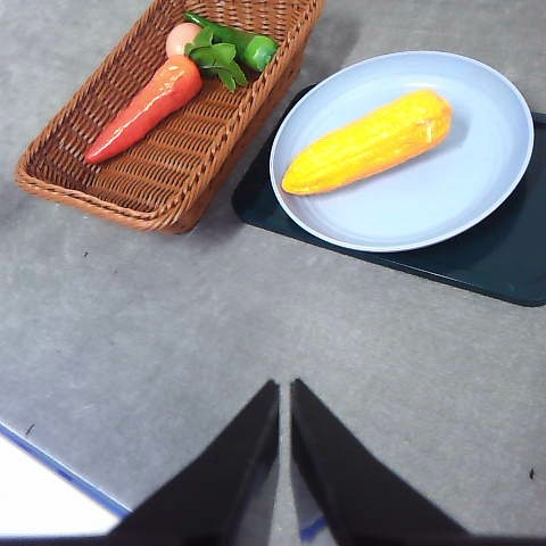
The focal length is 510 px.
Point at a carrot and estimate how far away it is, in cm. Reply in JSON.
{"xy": [142, 108], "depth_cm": 48.2}
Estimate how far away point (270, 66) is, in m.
0.433
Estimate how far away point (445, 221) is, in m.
0.374
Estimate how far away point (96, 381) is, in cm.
39.2
